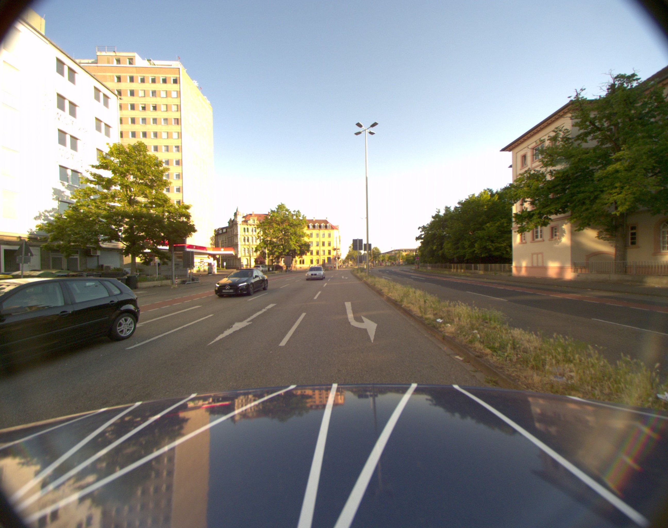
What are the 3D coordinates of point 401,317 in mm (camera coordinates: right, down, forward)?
(2012, 1534, 7114)

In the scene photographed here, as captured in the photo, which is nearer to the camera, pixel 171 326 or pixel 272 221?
pixel 171 326

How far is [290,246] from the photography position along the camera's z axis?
182 ft

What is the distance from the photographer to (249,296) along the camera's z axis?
40.4 feet

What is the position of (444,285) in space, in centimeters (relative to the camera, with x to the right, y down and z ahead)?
(793, 132, 1700)

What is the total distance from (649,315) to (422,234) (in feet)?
134

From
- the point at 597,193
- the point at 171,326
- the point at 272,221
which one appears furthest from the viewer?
the point at 272,221

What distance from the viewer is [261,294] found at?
1391 cm

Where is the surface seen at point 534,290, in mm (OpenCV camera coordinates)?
(11398, 1391, 13411)

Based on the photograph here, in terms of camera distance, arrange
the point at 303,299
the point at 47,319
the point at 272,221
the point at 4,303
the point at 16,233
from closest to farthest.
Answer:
the point at 4,303 < the point at 47,319 < the point at 303,299 < the point at 16,233 < the point at 272,221

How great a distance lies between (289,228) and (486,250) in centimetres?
3881

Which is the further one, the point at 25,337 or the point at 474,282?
the point at 474,282

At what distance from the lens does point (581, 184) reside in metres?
15.6

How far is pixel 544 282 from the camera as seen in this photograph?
1758 centimetres

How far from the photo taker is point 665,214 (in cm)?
1370

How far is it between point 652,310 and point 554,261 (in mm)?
12904

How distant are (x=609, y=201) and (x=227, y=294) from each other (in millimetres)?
19878

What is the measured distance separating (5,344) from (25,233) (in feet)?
69.0

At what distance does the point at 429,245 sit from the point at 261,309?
3559 cm

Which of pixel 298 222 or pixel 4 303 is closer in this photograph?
pixel 4 303

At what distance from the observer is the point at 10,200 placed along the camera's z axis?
50.6 ft

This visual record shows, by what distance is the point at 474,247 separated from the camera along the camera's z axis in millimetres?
30261

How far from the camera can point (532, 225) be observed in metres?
17.0
